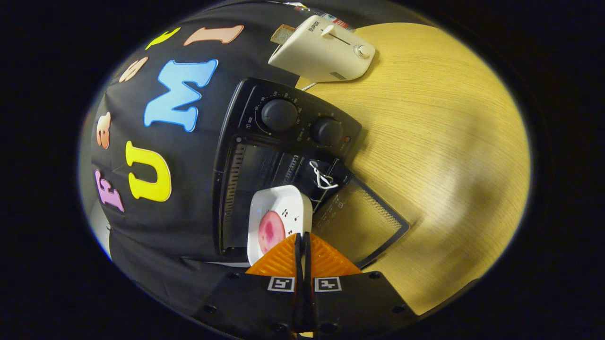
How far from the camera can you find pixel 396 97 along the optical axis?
16.2 cm

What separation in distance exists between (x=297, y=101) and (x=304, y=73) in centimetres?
19.0

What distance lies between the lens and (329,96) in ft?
0.947

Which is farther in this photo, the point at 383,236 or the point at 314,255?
the point at 383,236

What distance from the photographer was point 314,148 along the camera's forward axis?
0.176 metres

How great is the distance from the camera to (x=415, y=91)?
0.447 ft

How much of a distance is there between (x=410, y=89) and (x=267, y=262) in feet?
0.903

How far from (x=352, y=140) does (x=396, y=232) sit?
0.479 feet

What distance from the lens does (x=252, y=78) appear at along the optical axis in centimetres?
10.9

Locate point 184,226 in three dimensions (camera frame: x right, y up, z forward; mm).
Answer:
(-640, -322, 543)

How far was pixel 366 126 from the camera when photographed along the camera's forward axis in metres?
0.204

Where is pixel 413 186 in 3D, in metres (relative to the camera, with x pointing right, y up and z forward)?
(0.120, -0.018, 0.139)

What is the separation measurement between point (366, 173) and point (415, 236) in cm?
11.6

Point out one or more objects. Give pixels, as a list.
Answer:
- wooden worktop [448,156]
- white plate [292,200]
- black toaster oven [283,156]

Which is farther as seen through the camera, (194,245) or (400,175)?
(194,245)

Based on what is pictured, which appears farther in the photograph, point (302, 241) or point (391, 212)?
point (391, 212)

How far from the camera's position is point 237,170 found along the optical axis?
0.150 m

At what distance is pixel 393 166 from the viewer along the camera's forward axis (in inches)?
6.43
